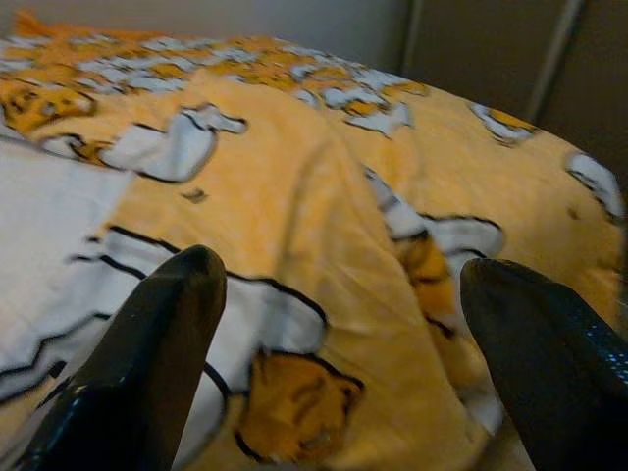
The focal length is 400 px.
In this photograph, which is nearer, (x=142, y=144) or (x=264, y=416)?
(x=264, y=416)

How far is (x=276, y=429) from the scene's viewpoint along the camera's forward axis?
352 millimetres

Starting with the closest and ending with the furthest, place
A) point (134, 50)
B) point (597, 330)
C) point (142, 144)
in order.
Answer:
1. point (597, 330)
2. point (142, 144)
3. point (134, 50)

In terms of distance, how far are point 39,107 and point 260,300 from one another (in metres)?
0.42

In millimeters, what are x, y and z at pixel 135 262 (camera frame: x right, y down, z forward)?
(-143, 23, 322)

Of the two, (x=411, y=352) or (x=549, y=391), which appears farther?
(x=411, y=352)

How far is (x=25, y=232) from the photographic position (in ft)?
1.20

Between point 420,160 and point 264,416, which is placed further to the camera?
point 420,160

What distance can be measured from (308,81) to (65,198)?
22.11 inches

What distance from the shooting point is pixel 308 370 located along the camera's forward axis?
35.2 centimetres

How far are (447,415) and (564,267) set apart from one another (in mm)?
287

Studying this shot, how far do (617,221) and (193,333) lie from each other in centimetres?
69.1

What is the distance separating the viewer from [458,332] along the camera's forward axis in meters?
0.41

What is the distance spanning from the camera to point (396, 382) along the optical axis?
0.39 meters

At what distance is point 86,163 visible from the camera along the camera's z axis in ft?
1.57

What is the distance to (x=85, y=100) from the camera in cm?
54.3

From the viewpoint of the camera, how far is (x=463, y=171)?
1.703 feet

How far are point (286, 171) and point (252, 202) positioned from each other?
0.145ft

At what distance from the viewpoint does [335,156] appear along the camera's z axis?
14.97 inches

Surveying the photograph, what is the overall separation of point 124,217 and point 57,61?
30.20 inches

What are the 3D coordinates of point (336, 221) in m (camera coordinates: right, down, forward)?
(0.021, -0.012, 0.358)

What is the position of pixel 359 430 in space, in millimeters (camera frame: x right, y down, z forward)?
(47, 195, 395)

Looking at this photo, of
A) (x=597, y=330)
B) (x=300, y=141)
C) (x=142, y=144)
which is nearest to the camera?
(x=597, y=330)
